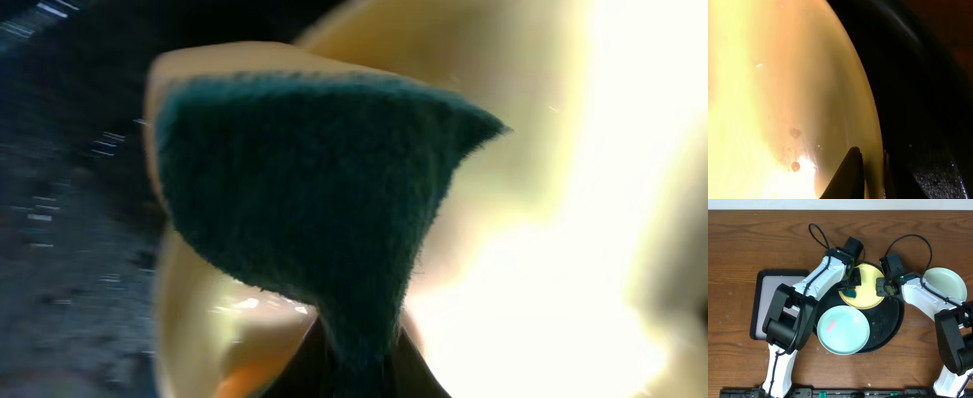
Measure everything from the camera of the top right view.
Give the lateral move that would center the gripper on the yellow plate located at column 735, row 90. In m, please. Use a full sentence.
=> The horizontal offset in the image from the tool tip to the yellow plate located at column 735, row 90 is 0.054 metres to the left.
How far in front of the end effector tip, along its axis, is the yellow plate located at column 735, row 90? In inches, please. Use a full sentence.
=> Counting only the direction the gripper points, the yellow plate located at column 735, row 90 is ahead of the jaw tips by 0.8 inches.
